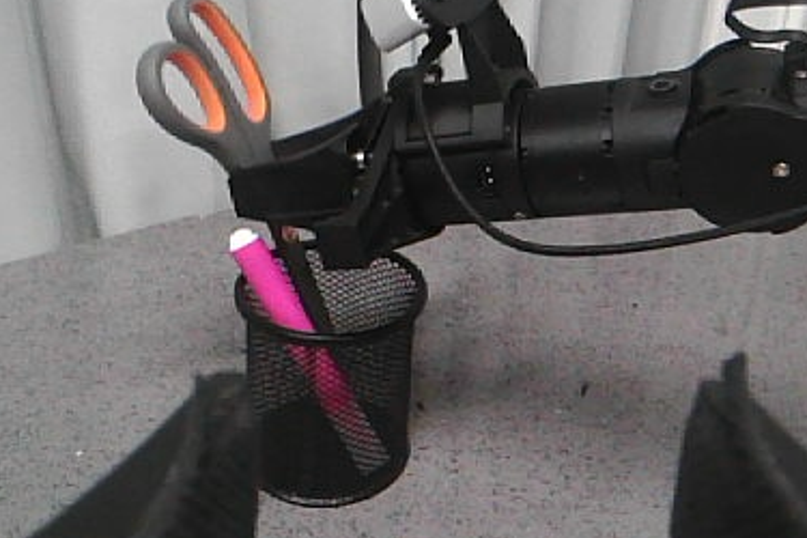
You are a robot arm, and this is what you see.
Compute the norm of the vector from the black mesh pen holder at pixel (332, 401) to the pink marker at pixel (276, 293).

56 millimeters

